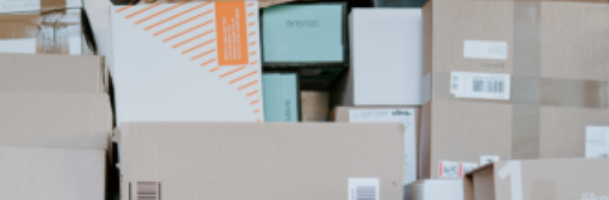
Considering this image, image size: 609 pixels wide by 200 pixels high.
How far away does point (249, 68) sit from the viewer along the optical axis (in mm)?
1813

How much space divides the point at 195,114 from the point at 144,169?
0.34 m

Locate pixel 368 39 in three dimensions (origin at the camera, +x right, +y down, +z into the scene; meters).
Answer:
(0.14, -0.14, 1.87)

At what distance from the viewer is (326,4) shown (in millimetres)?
1914

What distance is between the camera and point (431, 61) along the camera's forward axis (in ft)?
5.83

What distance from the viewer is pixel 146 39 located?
180cm

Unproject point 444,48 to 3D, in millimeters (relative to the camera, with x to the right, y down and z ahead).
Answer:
(290, -109, 1771)

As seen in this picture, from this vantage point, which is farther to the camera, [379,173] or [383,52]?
[383,52]

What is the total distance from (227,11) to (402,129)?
1.69ft

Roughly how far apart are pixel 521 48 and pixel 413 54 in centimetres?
23

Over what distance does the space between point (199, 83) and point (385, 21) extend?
0.44 metres

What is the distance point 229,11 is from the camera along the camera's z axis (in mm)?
1819

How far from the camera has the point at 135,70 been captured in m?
1.80

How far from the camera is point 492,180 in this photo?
1.50 meters

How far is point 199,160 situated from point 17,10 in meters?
0.71

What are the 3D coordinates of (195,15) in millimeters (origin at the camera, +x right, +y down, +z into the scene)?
(-239, -185, 1809)

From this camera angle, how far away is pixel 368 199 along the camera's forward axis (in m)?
1.51

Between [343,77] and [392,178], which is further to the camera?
[343,77]

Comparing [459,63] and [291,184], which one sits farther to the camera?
[459,63]

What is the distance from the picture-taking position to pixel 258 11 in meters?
1.85

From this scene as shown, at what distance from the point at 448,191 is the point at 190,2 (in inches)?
27.1
